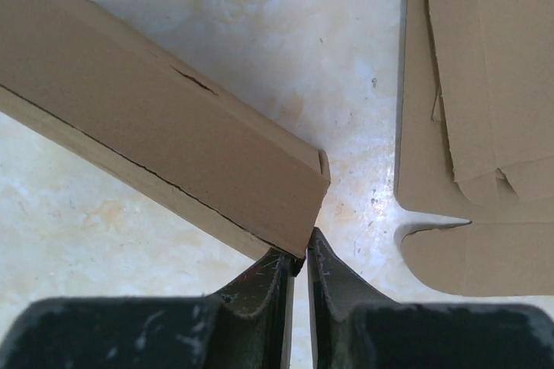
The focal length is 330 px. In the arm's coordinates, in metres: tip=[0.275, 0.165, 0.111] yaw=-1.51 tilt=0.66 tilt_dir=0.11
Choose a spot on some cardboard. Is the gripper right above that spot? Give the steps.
Cardboard: at (82, 78)
Spot straight below the gripper: (308, 188)
Gap right in the image ≈ -0.087 m
Gap up in the image ≈ 0.065 m
Image right, in the arm's axes = (cos(yaw), sin(yaw)) = (cos(-1.51), sin(-1.51)) = (0.061, -0.998)
Image up, in the arm's axes = (-sin(yaw), cos(yaw)) = (0.998, 0.061)
Move = gap right × image right + gap up × image up = -0.087 × (0.061, -0.998) + 0.065 × (0.998, 0.061) = (0.060, 0.091) m
Target = tip + move = (0.275, 0.165) + (0.060, 0.091) = (0.335, 0.256) m
Length of the move = √(0.060² + 0.091²) = 0.109 m
Lined up (within 0.02 m)? 0.109 ≥ 0.02, so no
